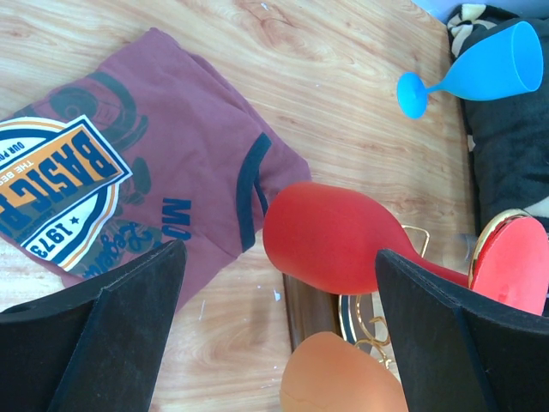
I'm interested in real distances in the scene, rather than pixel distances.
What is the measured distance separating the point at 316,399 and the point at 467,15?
2.109 ft

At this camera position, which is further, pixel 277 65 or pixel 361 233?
pixel 277 65

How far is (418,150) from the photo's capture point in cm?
55.4

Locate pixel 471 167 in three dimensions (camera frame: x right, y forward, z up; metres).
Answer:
(0.370, 0.642, 0.080)

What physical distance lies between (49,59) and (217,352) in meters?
0.326

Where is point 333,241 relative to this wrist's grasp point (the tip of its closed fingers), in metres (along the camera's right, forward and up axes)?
(0.034, 0.061, -0.002)

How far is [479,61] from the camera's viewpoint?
422mm

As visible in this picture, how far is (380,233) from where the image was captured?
0.205 metres

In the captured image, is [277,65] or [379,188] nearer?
[277,65]

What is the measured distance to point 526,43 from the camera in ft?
1.379

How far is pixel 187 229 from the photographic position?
1.052 feet

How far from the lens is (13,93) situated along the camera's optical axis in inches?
10.78

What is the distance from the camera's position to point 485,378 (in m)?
0.068

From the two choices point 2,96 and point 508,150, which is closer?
point 2,96

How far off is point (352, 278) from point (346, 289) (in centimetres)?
1.2

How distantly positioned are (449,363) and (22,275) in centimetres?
32.3

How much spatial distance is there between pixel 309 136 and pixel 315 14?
0.165 meters

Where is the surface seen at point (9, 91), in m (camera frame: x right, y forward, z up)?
(-0.223, 0.272, 0.097)

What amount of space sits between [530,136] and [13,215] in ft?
2.093

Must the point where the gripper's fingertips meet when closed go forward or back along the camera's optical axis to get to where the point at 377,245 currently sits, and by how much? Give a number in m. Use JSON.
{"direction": "forward", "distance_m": 0.053}

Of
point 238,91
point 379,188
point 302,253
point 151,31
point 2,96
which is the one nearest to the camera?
point 302,253

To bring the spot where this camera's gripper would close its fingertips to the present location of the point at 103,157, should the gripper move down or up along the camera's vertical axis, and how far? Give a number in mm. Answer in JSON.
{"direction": "up", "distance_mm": 63}

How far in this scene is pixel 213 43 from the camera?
36.6cm

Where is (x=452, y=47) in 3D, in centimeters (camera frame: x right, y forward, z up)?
(31.1, 59.7, 29.1)

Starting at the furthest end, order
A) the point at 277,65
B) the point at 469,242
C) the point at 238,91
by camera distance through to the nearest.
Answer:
the point at 469,242, the point at 277,65, the point at 238,91

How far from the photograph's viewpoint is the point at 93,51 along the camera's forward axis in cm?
30.5

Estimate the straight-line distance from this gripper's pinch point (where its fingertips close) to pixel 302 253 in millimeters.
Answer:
81
